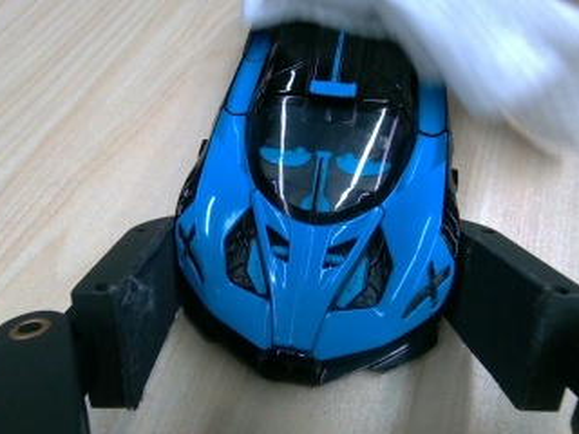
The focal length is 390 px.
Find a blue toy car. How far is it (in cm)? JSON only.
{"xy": [317, 223], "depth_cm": 8.2}
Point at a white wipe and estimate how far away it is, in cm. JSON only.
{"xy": [520, 53], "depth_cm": 9.3}
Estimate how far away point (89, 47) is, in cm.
16.6
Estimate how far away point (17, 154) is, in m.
0.14
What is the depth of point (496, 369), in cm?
7.2
